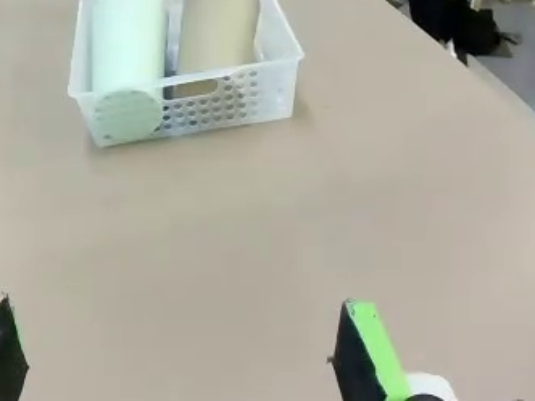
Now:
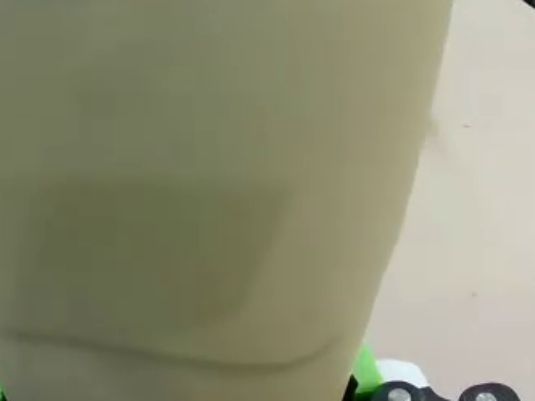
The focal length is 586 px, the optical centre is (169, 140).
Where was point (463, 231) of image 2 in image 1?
[332, 174]
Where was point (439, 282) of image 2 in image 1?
[322, 205]
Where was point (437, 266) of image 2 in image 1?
[320, 197]
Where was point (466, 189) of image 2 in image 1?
[332, 149]
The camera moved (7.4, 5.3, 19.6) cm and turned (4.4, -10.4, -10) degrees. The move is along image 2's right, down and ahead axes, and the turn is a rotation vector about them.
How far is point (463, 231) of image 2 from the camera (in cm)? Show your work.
In image 1: (332, 174)
Lens distortion: too large to triangulate
Estimated depth ~ 24.6 cm
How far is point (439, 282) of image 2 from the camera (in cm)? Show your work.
In image 1: (322, 205)
Lens distortion: too large to triangulate
Estimated depth ~ 22.1 cm
